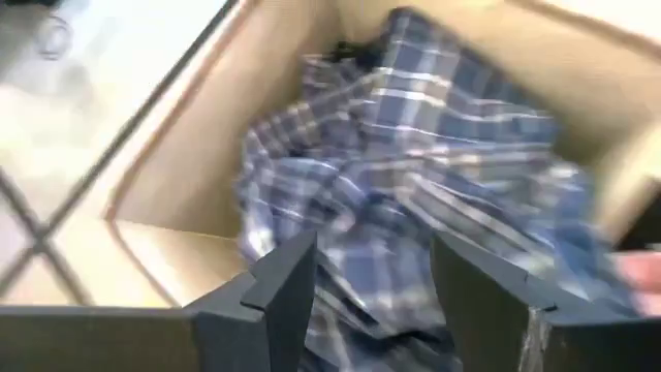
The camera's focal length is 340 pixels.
What's the distance to point [425, 275] from the camera position? About 19.1 centimetres
Which is farther from the spot the photo was taken from, point [596, 47] or point [239, 112]? Point [239, 112]
If you measured from the camera, would point [40, 357] or point [248, 38] be closer? Point [40, 357]
Tell me the distance from the viewpoint to point [499, 54]. About 24.6 centimetres
Range to point [443, 36]? About 25.2 centimetres
Checking: how far is point [499, 54] from point [425, 275]? About 17.5 centimetres
